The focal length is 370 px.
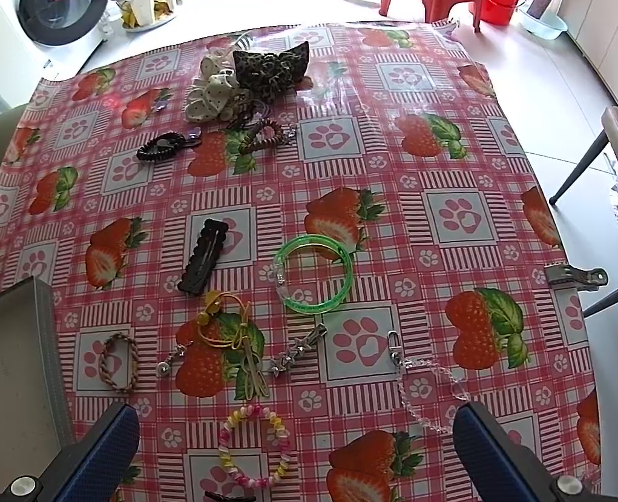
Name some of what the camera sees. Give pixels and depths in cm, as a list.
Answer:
- worktop (425, 178): 40.4 cm

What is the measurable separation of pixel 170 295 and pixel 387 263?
217 mm

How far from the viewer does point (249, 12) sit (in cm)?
168.2

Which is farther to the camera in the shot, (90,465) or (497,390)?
(497,390)

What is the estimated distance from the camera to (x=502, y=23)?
1.591m

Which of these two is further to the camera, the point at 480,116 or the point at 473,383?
the point at 480,116

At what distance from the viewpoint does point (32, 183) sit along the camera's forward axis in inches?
17.82

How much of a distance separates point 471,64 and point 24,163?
0.744 m

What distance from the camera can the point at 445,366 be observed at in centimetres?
30.8

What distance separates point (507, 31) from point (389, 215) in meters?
1.958

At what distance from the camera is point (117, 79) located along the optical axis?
546mm

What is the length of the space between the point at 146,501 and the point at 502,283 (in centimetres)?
40.8

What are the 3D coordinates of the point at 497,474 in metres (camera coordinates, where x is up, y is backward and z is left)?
(-0.057, -0.077, -0.051)

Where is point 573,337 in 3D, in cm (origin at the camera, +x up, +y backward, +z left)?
(-8.0, -31.3, -28.1)

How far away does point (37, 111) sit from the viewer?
0.522m

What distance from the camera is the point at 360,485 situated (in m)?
0.264

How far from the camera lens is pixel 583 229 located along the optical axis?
1.011 metres

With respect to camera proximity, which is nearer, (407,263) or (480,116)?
(407,263)
